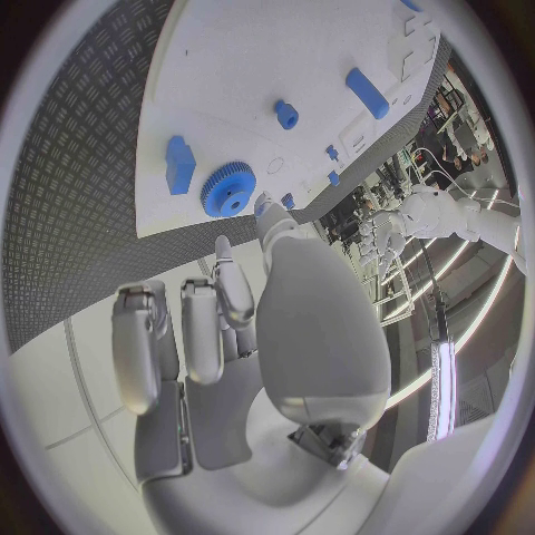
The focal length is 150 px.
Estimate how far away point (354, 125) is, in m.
0.152
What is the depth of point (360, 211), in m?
1.597
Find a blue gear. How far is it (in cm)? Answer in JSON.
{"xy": [229, 190], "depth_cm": 13.2}
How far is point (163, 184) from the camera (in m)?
0.100
